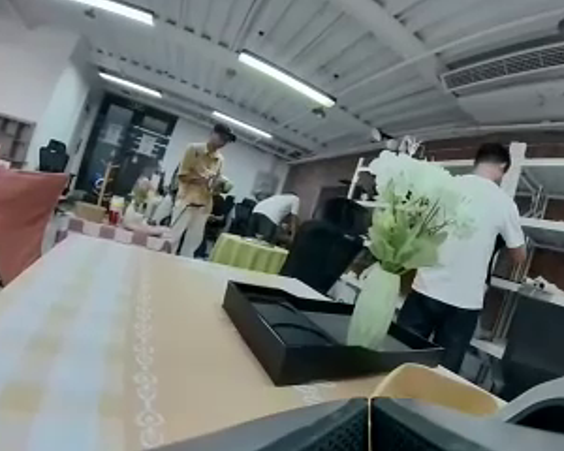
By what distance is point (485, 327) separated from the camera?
1.722m

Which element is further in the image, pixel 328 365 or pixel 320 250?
pixel 320 250

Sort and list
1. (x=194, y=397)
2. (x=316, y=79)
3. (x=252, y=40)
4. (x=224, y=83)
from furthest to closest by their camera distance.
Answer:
(x=224, y=83) → (x=316, y=79) → (x=252, y=40) → (x=194, y=397)

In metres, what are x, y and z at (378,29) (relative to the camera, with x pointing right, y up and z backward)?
(0.688, 1.641, -2.031)

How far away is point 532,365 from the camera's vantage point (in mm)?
805

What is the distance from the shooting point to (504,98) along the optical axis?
5.965ft

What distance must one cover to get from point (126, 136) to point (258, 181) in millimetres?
2758

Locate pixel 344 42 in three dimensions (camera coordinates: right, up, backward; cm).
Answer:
(54.1, 189.7, -265.8)

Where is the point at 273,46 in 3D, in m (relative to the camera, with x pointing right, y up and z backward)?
(-0.191, 2.116, -3.206)

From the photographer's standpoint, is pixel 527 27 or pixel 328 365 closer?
pixel 328 365

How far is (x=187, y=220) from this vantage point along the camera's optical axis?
9.197 ft

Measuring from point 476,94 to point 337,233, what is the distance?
1.953m

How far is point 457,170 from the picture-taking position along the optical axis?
6.675 feet

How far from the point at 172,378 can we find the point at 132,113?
252.83 inches

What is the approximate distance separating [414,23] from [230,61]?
2453 mm

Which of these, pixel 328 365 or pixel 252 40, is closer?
pixel 328 365

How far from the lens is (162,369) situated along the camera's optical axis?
0.800ft

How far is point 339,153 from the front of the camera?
487.3cm

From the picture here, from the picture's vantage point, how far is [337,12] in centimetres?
227.9

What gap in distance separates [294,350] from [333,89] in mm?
4033

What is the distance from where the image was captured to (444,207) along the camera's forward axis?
283 mm

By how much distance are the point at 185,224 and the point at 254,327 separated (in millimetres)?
2635

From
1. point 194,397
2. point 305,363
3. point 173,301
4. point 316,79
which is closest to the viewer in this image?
point 194,397
